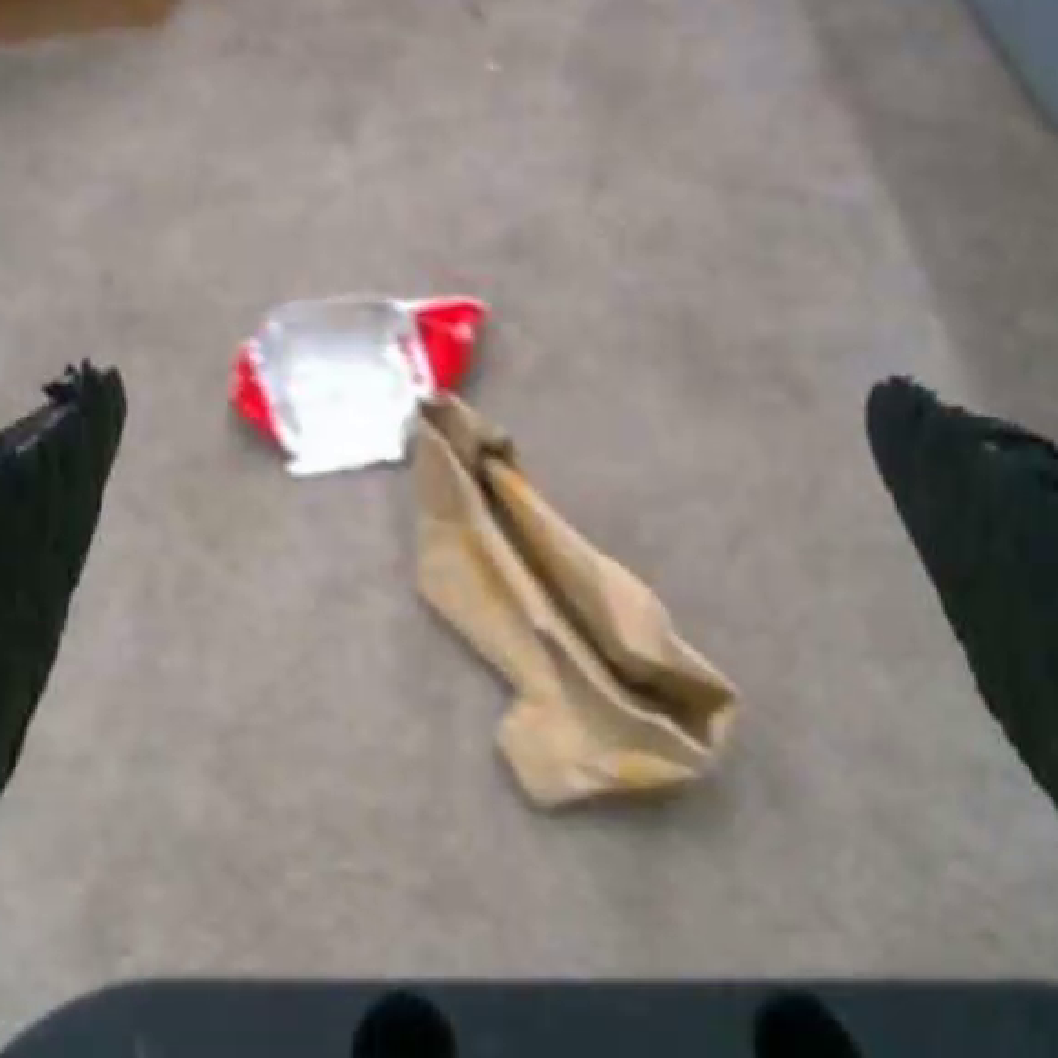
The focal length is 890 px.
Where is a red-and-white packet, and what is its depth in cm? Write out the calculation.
Position in the image: (351, 377)
Endpoints: (231, 385), (461, 385)
Size in the image = 461 − 231 = 230 px
Actual size ≈ 14.0 cm
Distance = focal length × actual size ÷ size in the image = 890 × 14.0 ÷ 230 = 54.2 cm
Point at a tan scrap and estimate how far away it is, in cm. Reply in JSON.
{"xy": [560, 624], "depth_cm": 38.7}
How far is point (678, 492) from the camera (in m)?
0.473
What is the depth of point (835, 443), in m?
0.477
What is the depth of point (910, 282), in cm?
55.0
